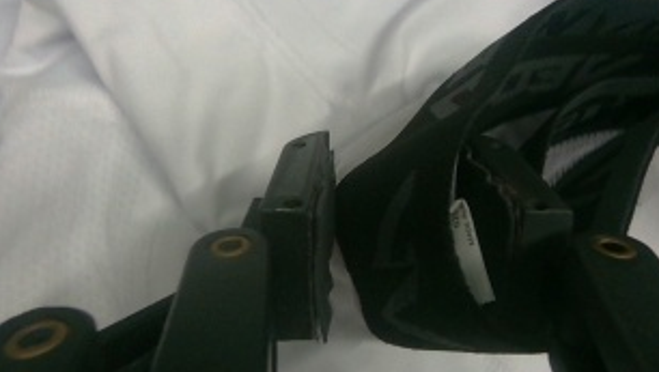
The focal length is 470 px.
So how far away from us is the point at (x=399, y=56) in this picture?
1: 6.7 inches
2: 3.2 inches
1
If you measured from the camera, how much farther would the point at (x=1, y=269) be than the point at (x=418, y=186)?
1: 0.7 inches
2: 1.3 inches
2
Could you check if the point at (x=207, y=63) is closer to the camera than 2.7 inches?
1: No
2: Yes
1
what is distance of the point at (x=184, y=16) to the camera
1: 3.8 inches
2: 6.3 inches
2
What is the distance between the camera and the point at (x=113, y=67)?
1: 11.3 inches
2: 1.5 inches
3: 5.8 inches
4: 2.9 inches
3
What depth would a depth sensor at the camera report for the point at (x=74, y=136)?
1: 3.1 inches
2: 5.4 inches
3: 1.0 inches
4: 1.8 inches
2
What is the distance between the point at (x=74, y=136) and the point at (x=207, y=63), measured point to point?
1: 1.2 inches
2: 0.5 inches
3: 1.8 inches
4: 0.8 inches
3
